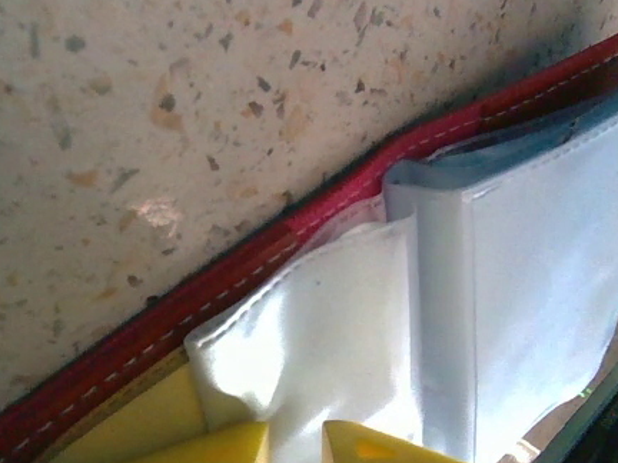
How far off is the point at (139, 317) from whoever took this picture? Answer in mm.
Its depth is about 69 millimetres.

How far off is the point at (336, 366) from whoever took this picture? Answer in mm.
Its depth is about 95 millimetres.

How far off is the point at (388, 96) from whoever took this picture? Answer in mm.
Its depth is about 89 millimetres.

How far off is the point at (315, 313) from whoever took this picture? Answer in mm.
Its depth is about 86 millimetres.

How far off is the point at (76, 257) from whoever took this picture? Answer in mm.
Its depth is about 60 millimetres.

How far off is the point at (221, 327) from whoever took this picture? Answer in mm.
Its depth is about 75 millimetres.

